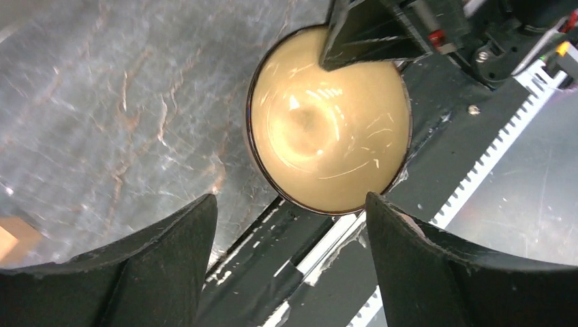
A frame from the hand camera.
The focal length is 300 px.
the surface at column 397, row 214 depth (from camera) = 4.3 inches
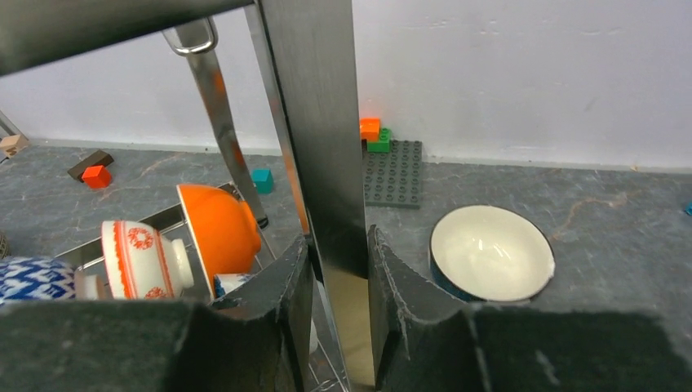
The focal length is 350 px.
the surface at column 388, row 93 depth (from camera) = 19.2 inches
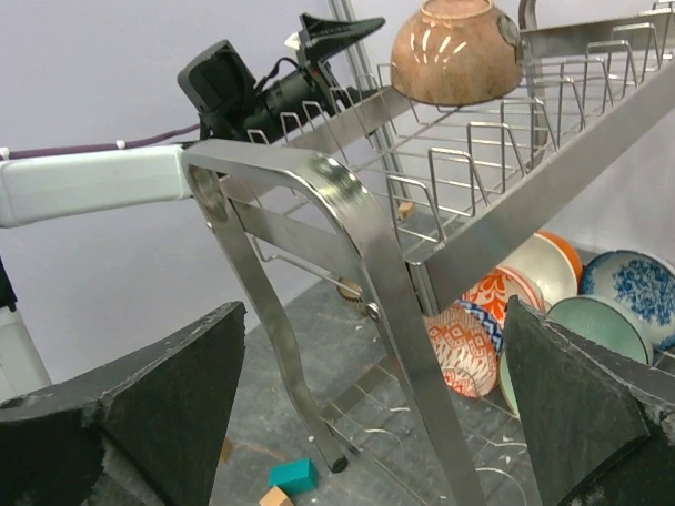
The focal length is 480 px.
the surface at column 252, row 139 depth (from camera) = 21.1 inches
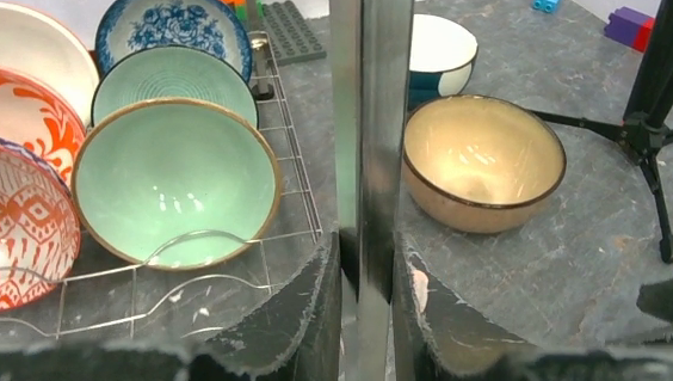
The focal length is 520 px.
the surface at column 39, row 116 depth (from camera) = 15.2 inches
